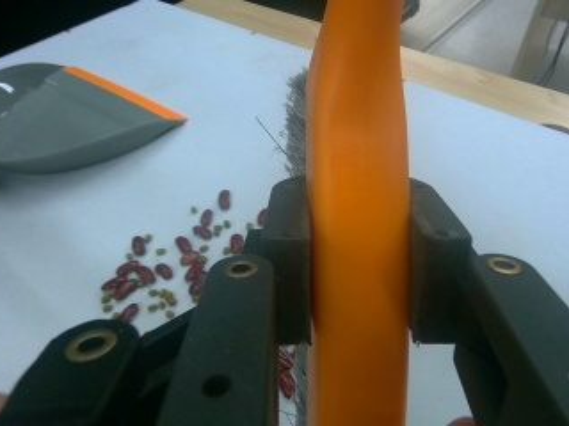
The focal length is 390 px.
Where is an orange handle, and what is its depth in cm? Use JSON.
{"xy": [356, 151], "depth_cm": 8.1}
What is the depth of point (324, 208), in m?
0.08
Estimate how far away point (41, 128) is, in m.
0.34
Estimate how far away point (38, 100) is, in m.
0.37
